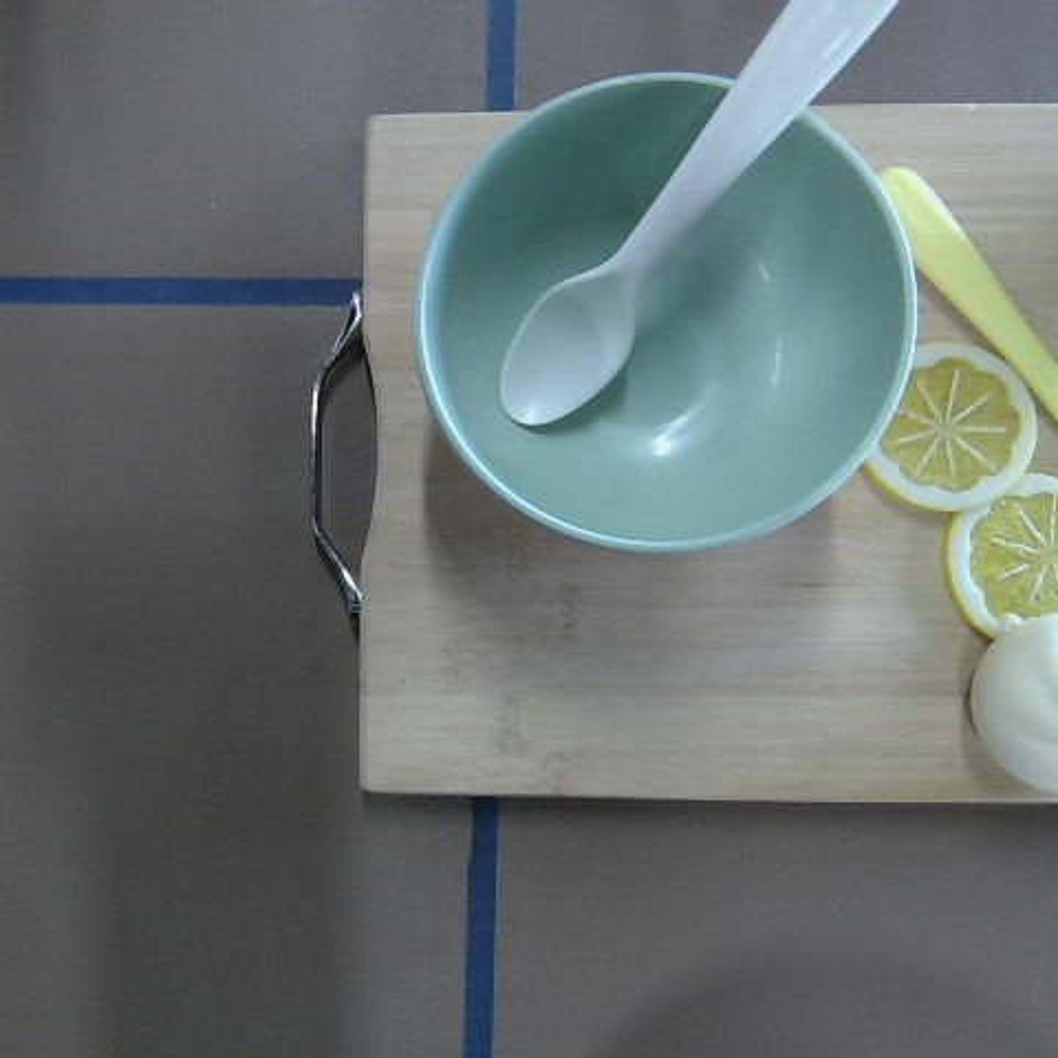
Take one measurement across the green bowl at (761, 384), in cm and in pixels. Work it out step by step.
Real span ≈ 13.4 cm
Edge pixels: (666, 76), (666, 549)
Apparent span = 549 − 76 = 473 px
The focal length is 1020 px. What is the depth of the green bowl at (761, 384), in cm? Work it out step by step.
Depth = focal length × real span / apparent span = 1020 × 13.4 / 473 = 28.9 cm
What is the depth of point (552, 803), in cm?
35.9
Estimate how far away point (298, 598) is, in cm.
36.8
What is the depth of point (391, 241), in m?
0.359
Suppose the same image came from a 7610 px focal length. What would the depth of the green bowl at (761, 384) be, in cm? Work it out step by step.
Depth = focal length × real span / apparent span = 7610 × 13.4 / 473 = 215.6 cm
